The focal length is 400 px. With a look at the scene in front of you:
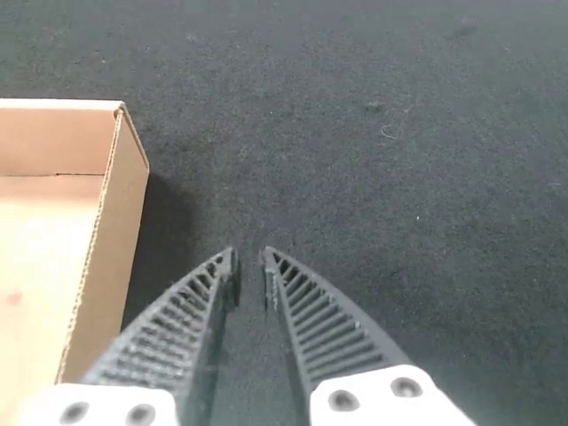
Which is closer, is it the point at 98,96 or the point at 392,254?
the point at 392,254

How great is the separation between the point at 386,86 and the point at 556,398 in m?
0.186

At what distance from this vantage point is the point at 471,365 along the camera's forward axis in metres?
0.172

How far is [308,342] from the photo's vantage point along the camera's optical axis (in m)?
0.094

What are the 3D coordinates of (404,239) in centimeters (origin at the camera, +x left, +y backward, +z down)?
(-6.2, -20.2, 1.6)

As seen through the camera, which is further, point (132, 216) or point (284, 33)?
point (284, 33)

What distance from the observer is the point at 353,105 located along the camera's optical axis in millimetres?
248

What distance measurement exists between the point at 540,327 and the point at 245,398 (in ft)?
0.436

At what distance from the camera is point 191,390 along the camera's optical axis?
0.273ft

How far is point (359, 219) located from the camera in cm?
20.7

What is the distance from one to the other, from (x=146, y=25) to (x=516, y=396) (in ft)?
1.008

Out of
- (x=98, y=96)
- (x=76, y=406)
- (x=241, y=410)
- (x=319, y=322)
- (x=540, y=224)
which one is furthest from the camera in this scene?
(x=98, y=96)

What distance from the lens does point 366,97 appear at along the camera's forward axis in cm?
25.1

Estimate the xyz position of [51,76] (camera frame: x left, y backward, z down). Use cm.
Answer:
(14.7, -26.0, -8.4)

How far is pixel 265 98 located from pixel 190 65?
58mm

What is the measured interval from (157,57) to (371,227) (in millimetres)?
181

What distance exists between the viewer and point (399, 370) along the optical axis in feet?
0.270

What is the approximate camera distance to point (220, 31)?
0.931 feet

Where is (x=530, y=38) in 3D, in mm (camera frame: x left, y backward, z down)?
(-175, -281, -118)

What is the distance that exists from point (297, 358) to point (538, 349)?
0.462 ft

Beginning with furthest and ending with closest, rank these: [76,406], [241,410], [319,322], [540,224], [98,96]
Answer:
[98,96] > [540,224] > [241,410] > [319,322] > [76,406]

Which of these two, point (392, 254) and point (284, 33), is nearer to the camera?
point (392, 254)

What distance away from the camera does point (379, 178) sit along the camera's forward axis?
8.67 inches
